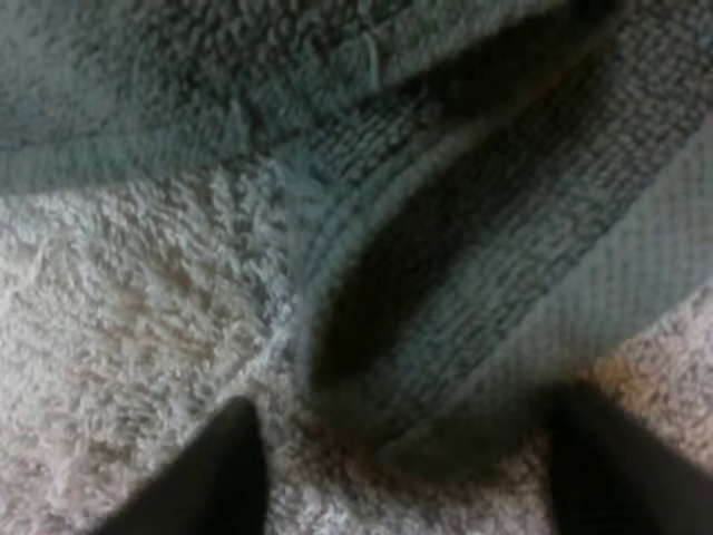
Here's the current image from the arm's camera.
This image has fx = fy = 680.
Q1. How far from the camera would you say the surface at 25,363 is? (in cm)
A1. Somewhere near 12.7 cm.

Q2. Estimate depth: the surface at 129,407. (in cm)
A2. 12.7 cm, roughly.

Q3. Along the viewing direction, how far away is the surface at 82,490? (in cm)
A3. Around 13.1 cm.

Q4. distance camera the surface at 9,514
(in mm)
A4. 133 mm.

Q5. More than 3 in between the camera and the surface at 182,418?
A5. yes

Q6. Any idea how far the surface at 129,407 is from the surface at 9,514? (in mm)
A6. 34 mm

